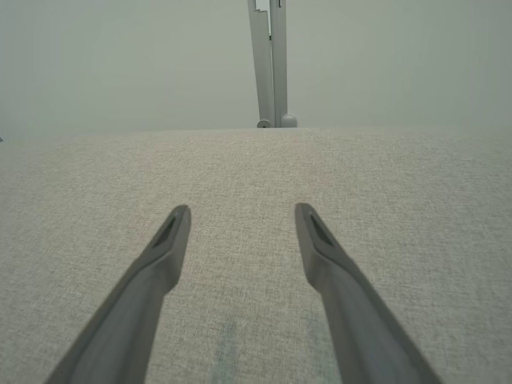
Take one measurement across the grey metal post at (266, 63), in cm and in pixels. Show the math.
Real span: about 7.0 cm
Edges: (254, 65), (286, 62)
Span in pixels = sqrt((286 - 254)^2 + (65 - 62)^2) = 32 px
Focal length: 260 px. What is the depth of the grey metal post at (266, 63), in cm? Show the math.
Depth = focal length * real span / span in pixels = 260 * 7.0 / 32 = 56.9 cm
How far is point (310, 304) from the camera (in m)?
0.15
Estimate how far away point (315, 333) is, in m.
0.14
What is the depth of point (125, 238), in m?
0.21
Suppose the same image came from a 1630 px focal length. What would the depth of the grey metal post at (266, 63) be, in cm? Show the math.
Depth = focal length * real span / span in pixels = 1630 * 7.0 / 32 = 356.6 cm
